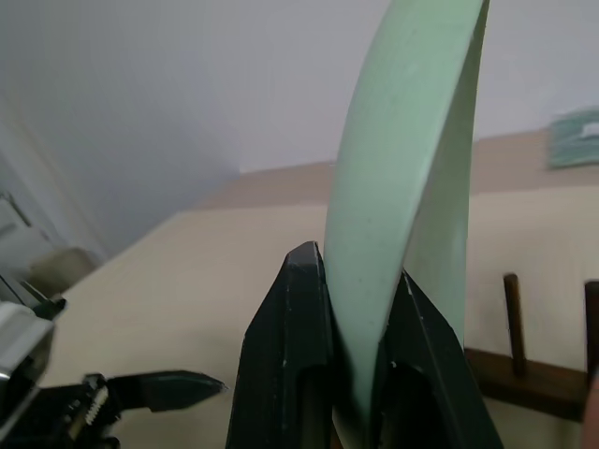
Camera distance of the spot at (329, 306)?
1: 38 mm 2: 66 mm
2
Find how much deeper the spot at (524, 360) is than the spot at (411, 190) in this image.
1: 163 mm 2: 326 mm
1
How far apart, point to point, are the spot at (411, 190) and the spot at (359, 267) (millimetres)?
15 mm
